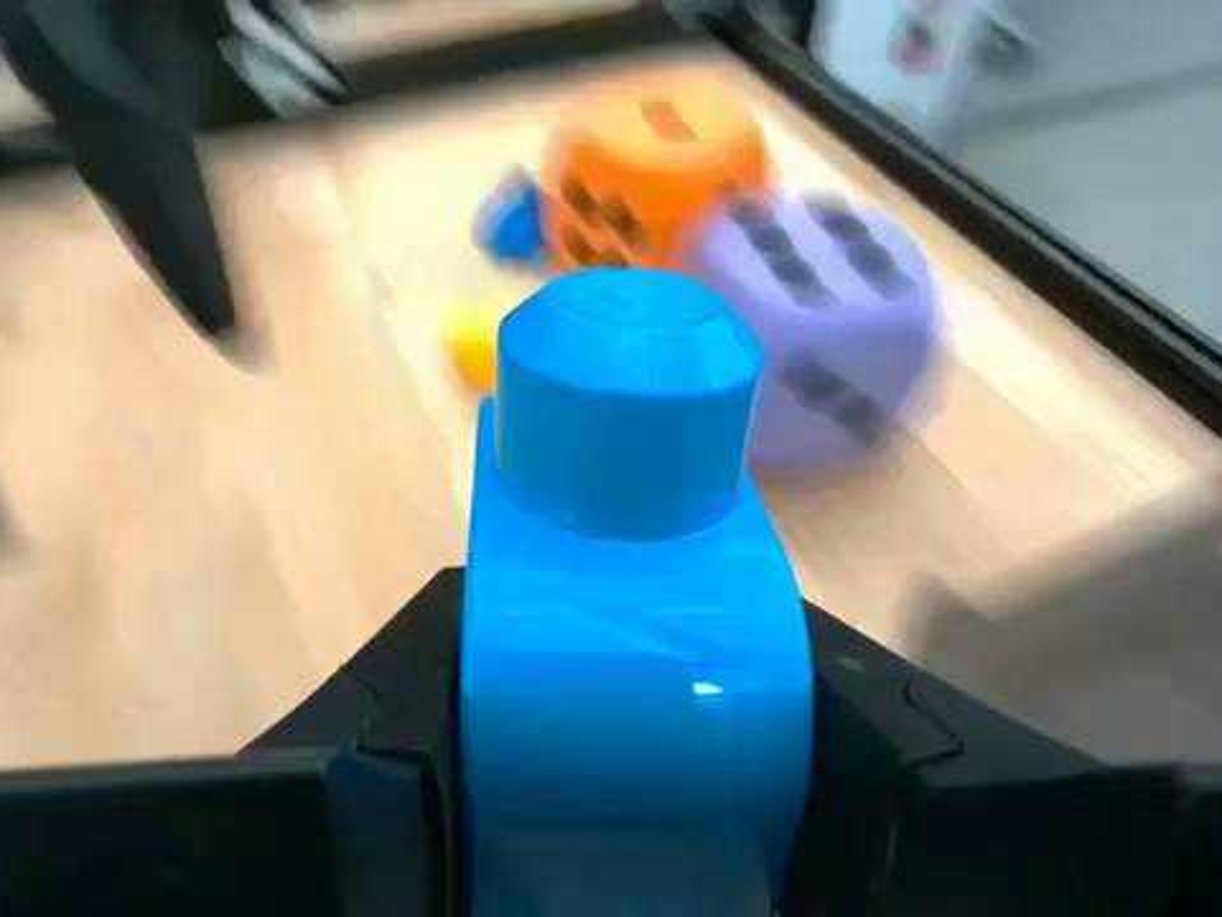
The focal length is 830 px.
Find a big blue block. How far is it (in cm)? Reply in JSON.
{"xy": [635, 739], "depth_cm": 7.4}
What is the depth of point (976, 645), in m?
0.24
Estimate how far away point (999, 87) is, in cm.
229.4
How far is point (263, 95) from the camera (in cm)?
52.5
